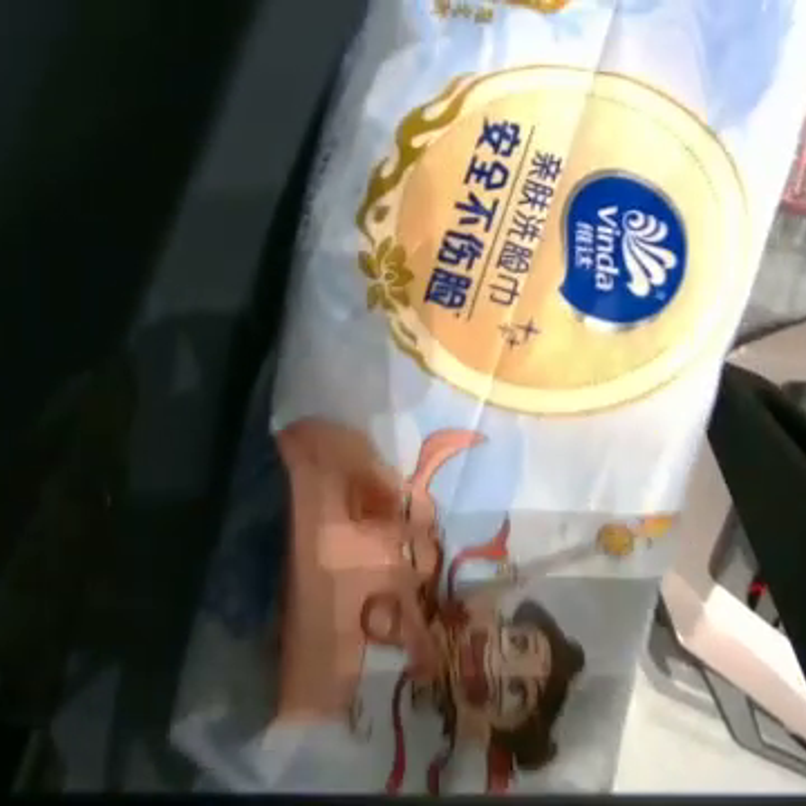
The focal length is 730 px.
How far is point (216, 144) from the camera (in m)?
0.241
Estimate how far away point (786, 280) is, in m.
1.089
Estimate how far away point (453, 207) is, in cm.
12.5
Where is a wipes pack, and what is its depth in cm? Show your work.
Pixel: (563, 133)
Edges: (287, 327), (700, 446)
Span in pixels = √((700 − 287)² + (446 − 327)²) = 430 px
Real span ≈ 7.4 cm
Depth = focal length × real span / span in pixels = 730 × 7.4 / 430 = 12.6 cm
